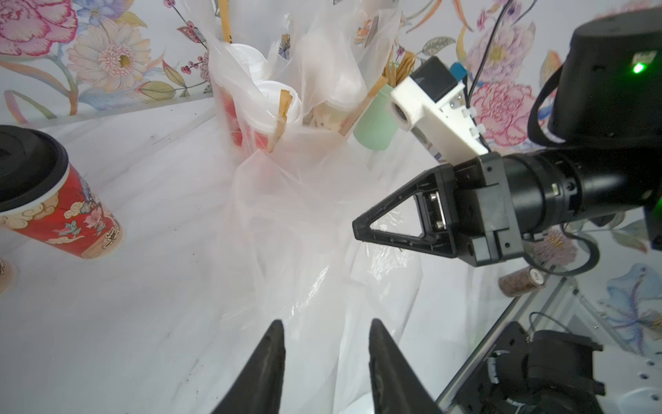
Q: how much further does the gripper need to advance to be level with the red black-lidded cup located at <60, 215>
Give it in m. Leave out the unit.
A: 0.152
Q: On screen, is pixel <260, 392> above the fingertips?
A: no
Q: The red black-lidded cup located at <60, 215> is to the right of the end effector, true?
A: no
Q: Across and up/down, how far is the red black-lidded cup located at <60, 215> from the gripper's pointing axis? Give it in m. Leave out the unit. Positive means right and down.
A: [-0.284, 0.035]
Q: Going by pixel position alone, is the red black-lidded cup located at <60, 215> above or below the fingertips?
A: above
